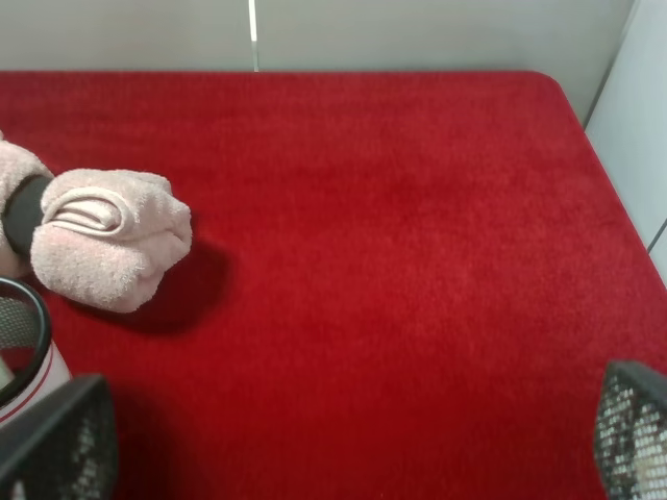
Can you tell how far the spot at <353, 167> is from the camera? In inches, please.
Close to 21.9 inches.
Report the depth value at the rolled pink towel at <108, 234>. In inches, please.
Its depth is about 15.6 inches.
Ranking the spot at <81, 322> and the spot at <566, 215> by distance from the camera, which comes out farther?
Farther: the spot at <566, 215>
Say how far the spot at <353, 167> is from the rolled pink towel at <108, 234>. In inches, please.
Roughly 9.3 inches in a straight line.
Next: the spot at <586, 181> or the spot at <645, 410>, which is closer to the camera?
The spot at <645, 410>, it seems.
Distance of the spot at <344, 199> from the lens? In inches, please.
Close to 20.8 inches.
Find the depth of the spot at <282, 95>. In inches, please.
Roughly 24.5 inches from the viewpoint.
